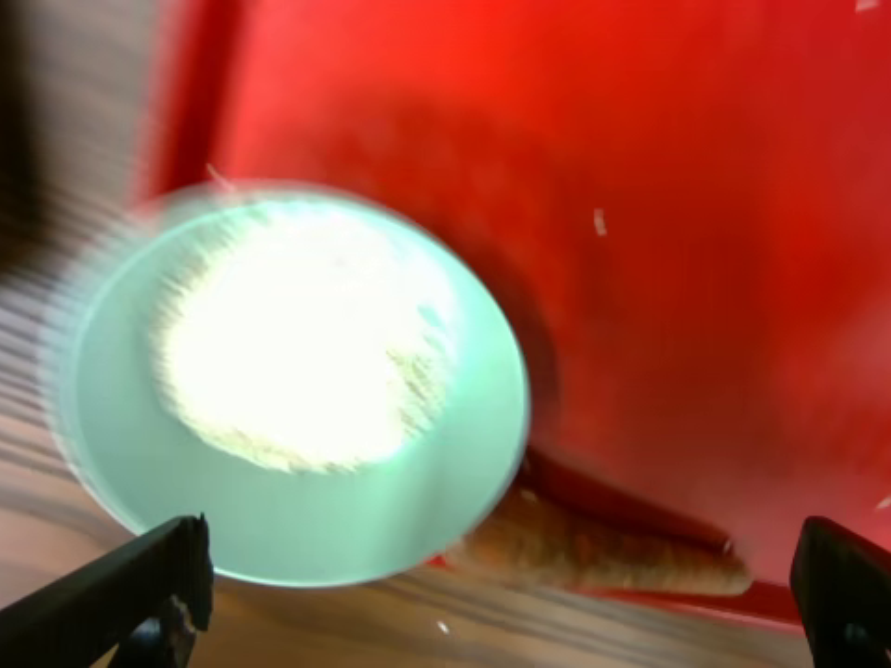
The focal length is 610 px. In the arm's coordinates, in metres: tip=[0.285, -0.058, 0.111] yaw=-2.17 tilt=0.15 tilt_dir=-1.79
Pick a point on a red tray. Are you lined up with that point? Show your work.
Red tray: at (758, 192)
Where the gripper would land: (456, 307)
Offset right in the picture ≈ 0.104 m
Offset up in the picture ≈ 0.035 m
Picture right, in the arm's axes = (cos(yaw), sin(yaw)) = (cos(-2.17), sin(-2.17)) = (-0.564, -0.826)
Picture up, in the arm's axes = (-sin(yaw), cos(yaw)) = (0.826, -0.564)
Move = offset right × picture right + offset up × picture up = 0.104 × (-0.564, -0.826) + 0.035 × (0.826, -0.564) = (-0.030, -0.106) m
New position = tip + move = (0.285, -0.058) + (-0.030, -0.106) = (0.255, -0.164) m
Distance to move = √((-0.030)² + (-0.106)²) = 0.110 m
Lined up (within 0.02 m)? 0.110 ≥ 0.02, so no
